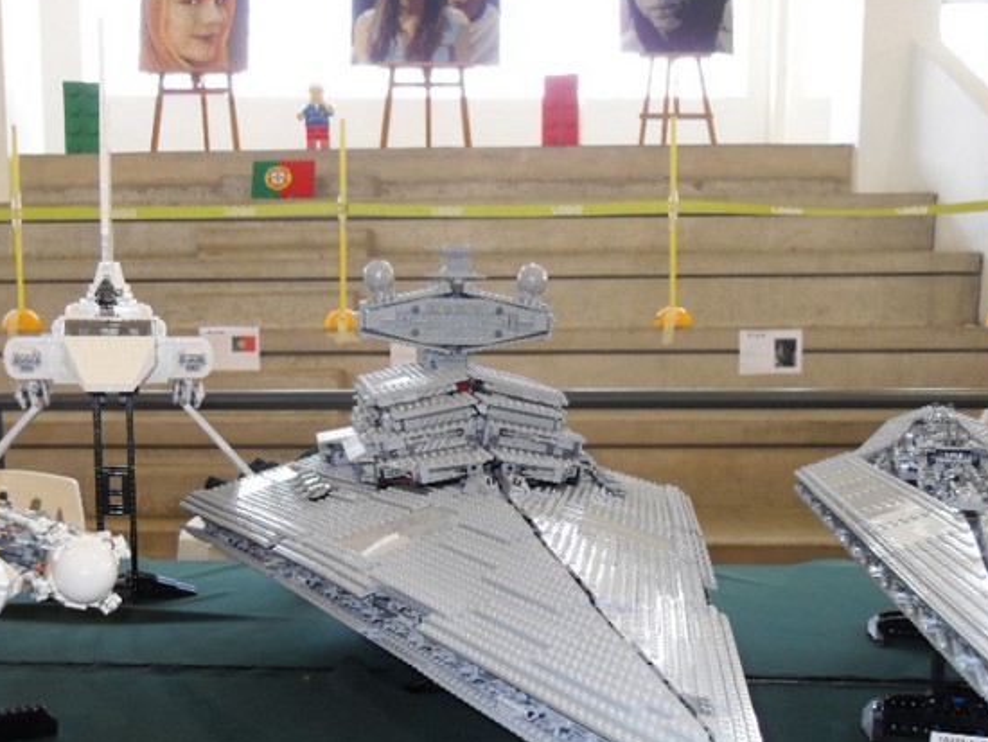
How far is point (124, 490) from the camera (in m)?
1.342
